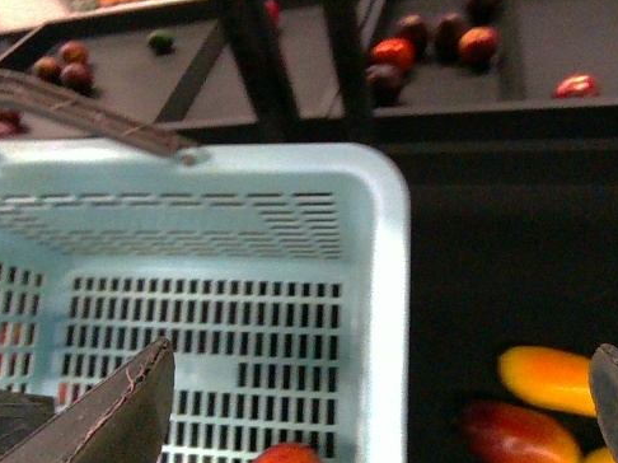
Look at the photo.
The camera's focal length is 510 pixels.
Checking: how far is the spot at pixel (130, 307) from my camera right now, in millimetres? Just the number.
511
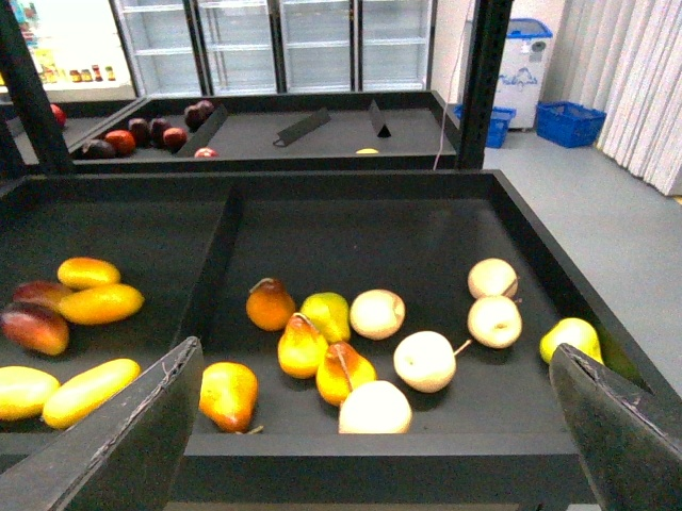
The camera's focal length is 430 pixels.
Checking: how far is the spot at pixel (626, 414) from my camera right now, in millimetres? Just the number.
77
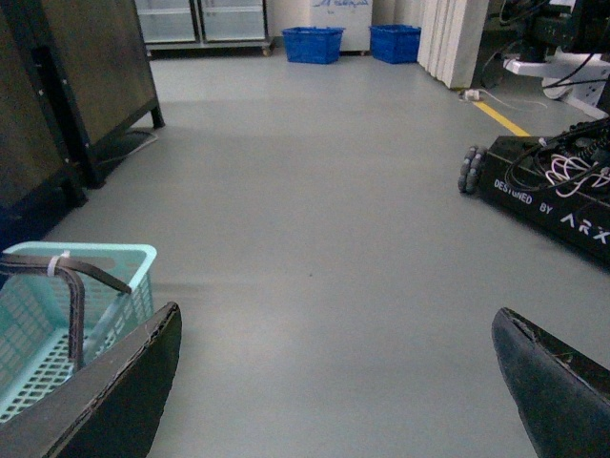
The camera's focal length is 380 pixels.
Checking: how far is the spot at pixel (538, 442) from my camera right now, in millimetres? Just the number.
84
